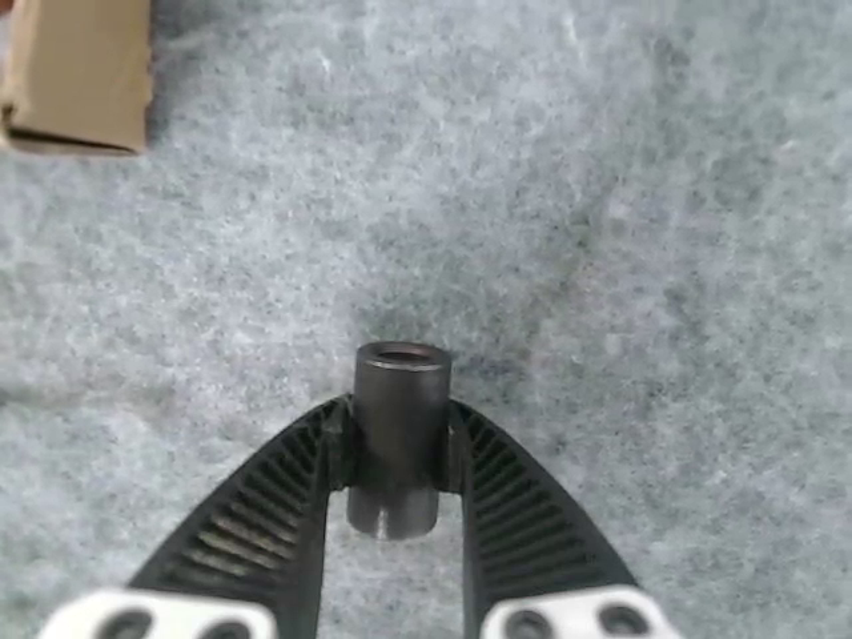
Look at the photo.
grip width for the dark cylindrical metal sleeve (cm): 1.5
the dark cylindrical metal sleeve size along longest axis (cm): 3.8
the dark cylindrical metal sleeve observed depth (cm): 11.2
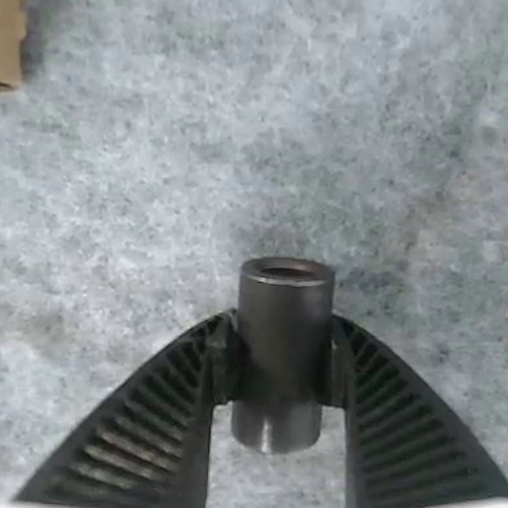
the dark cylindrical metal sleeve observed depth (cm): 11.2
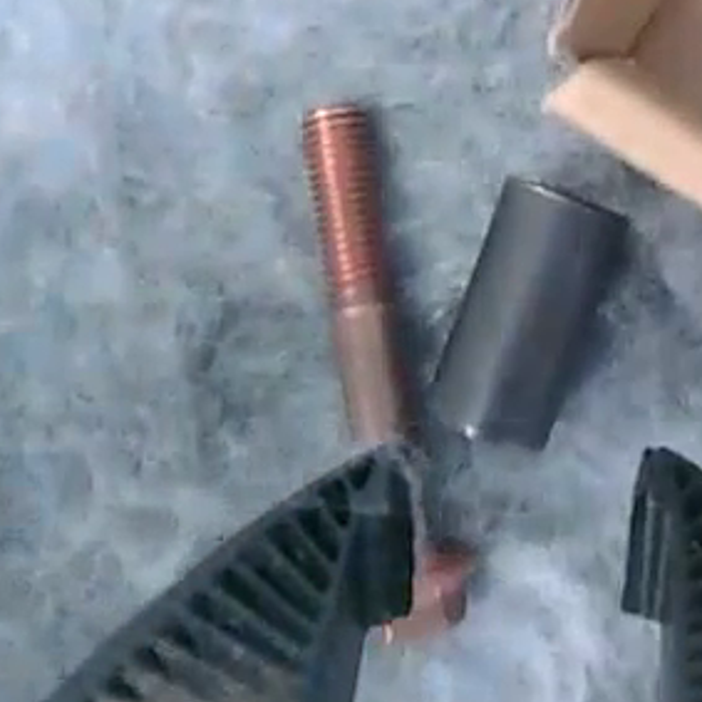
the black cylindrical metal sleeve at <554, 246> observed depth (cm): 15.2
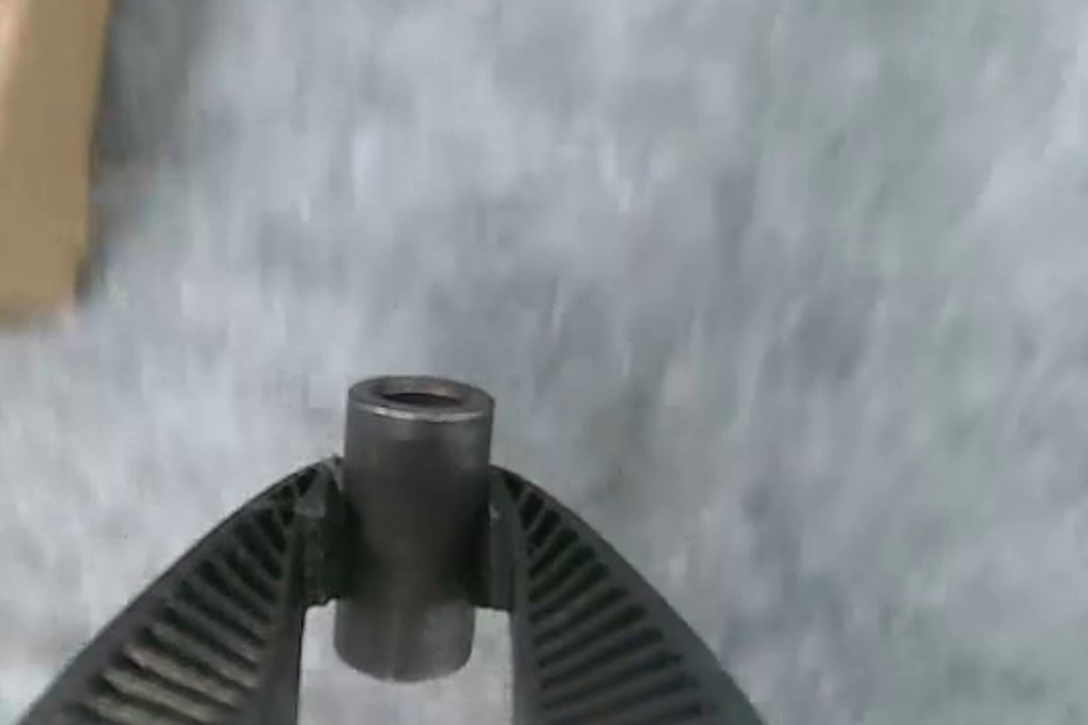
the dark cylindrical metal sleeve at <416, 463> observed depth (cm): 11.1
